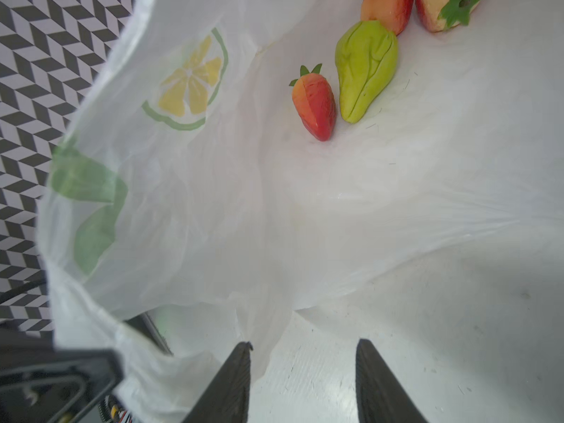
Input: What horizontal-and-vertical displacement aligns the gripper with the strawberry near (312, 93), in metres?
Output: right by 0.034 and up by 0.083
